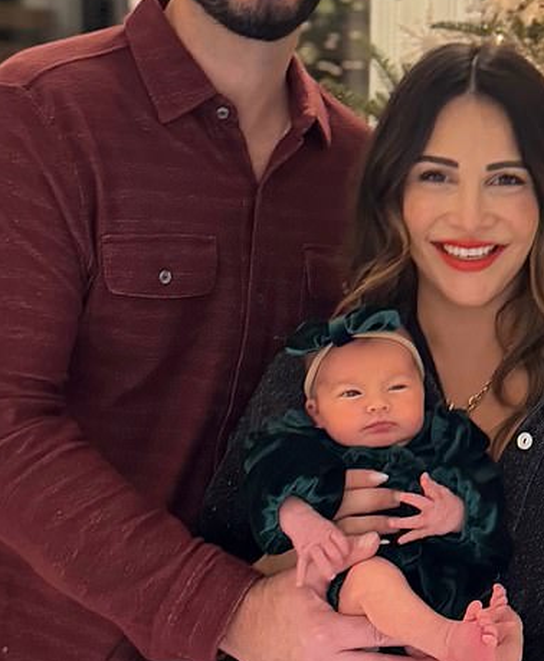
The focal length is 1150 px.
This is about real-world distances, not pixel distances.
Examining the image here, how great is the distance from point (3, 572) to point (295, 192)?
65 centimetres

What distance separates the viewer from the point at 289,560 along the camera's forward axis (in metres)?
1.33

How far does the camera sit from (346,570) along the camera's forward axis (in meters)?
1.21

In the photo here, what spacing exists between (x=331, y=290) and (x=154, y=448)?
33 cm

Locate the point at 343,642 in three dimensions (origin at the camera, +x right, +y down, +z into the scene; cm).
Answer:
(7, 32, 119)

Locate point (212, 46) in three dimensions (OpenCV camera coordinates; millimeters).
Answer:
(-83, -393, 1591)

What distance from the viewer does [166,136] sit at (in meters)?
1.52

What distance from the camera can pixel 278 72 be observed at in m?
1.63

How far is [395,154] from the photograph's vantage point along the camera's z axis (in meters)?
1.35

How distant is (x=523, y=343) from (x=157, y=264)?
1.56 feet

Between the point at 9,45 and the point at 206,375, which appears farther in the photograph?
the point at 9,45

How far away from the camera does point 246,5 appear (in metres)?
1.53

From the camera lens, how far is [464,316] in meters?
1.39

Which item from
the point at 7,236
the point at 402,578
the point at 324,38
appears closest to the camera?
the point at 402,578

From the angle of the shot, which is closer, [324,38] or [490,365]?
[490,365]

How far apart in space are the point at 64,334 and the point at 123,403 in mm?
144

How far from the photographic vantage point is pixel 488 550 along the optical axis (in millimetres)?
1181

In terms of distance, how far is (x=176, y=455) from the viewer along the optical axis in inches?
60.3

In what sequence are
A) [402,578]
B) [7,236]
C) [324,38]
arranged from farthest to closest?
[324,38], [7,236], [402,578]

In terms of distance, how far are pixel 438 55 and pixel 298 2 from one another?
0.98 ft

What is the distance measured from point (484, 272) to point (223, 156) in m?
0.43

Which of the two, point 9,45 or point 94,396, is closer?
point 94,396

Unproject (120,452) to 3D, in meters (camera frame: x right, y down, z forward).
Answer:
(-0.20, 0.16, 1.54)
